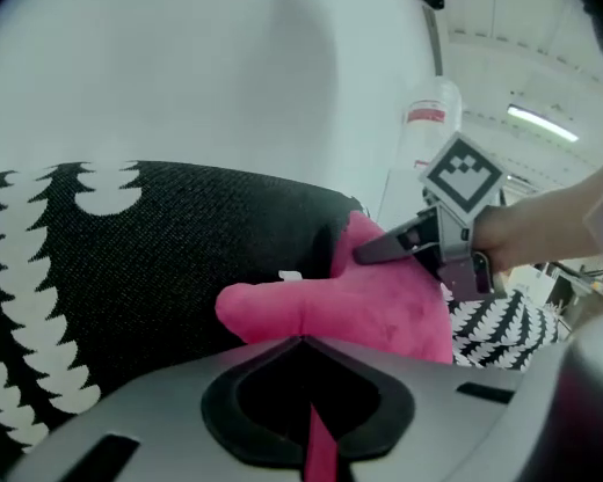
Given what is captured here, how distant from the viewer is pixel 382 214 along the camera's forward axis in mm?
738

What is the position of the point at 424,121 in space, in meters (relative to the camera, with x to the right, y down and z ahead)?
(0.536, -0.542, 0.597)

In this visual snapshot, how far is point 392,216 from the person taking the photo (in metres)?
0.71

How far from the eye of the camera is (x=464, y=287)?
148mm

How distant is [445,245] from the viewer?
0.15m

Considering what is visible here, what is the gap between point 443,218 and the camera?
0.486 feet

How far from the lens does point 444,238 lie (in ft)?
0.49

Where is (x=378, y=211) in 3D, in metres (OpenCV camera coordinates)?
(0.338, -0.134, 0.732)

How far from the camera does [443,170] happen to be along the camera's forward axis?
0.466 ft

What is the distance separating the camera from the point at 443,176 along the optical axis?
0.468 ft

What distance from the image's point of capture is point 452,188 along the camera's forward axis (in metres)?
0.14
